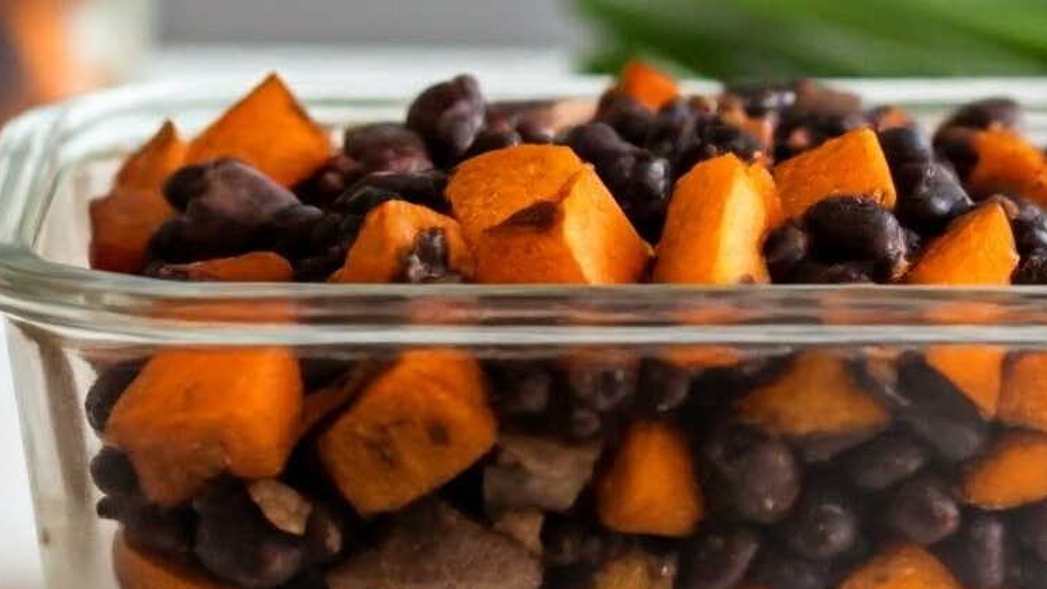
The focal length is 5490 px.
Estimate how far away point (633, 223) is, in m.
0.69
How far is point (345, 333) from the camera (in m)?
0.66
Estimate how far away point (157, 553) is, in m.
0.68
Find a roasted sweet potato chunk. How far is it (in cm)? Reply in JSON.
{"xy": [209, 419], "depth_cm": 66.5}
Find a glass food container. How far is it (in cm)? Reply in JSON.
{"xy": [679, 392], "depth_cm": 66.5}
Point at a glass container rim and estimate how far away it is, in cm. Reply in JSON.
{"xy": [653, 306], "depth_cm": 66.1}
